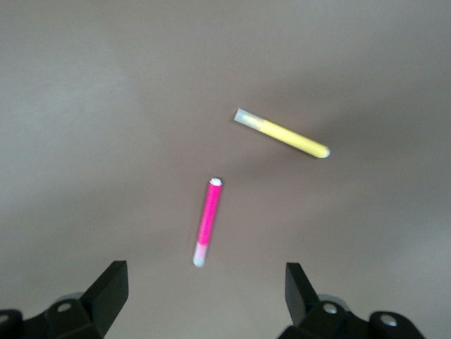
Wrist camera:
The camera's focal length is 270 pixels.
Answer left or right: which side of the yellow pen at (x=320, y=151) is the hand on in the photo?
left
Is the magenta-pink pen at (x=215, y=183) more than 20 in distant from the gripper fingertips along a straight line? True or false?
false
Advancing 4 in: do the gripper fingertips pass the yellow pen at (x=320, y=151)? True or false?
false
gripper needs to close in on the yellow pen at (x=320, y=151) — up or down in the frame?
up
